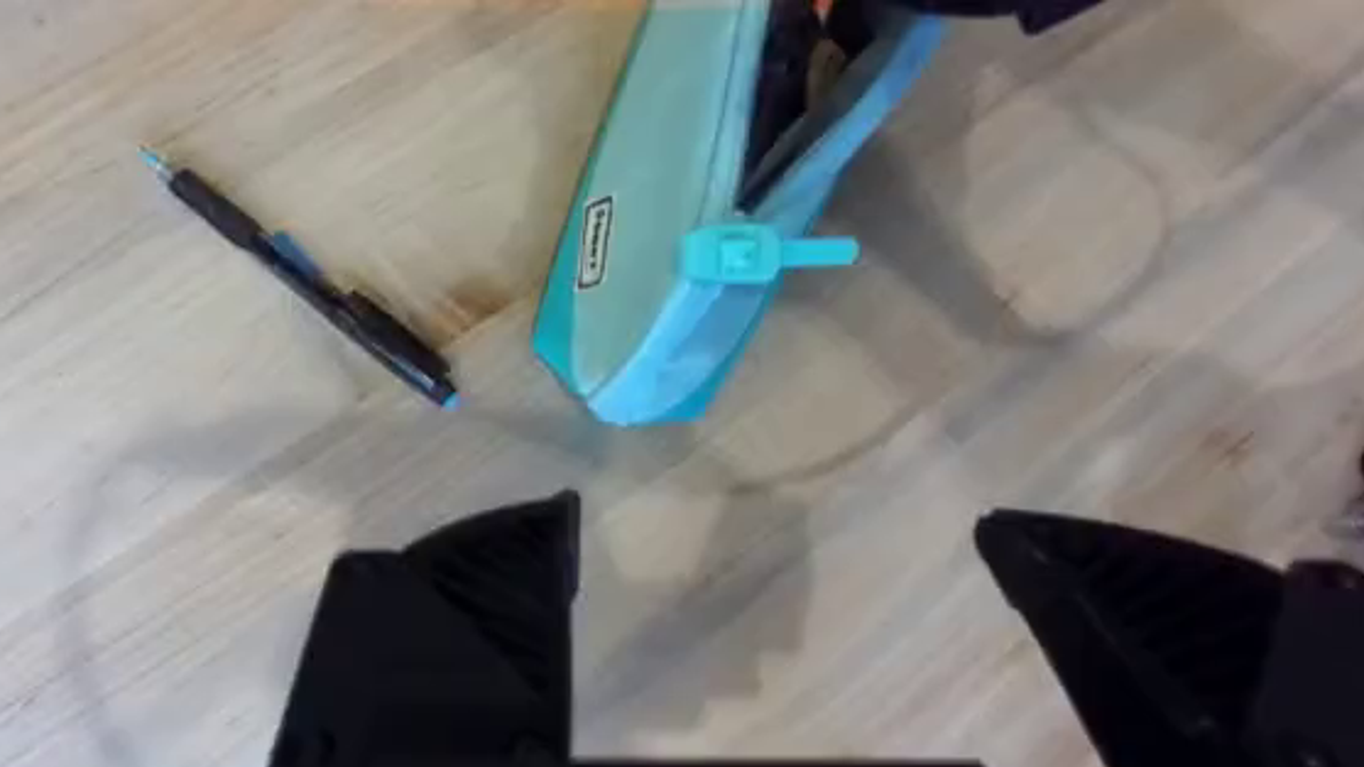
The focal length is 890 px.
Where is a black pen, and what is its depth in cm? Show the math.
Pixel: (346, 307)
Endpoints: (146, 147), (460, 398)
Apparent size = √((460 − 146)² + (398 − 147)²) = 402 px
True size ≈ 14.9 cm
Distance = focal length × true size ÷ apparent size = 890 × 14.9 ÷ 402 = 33.0 cm
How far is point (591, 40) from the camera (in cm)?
37.3
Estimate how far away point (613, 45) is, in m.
0.375
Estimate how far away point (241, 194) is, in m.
0.339
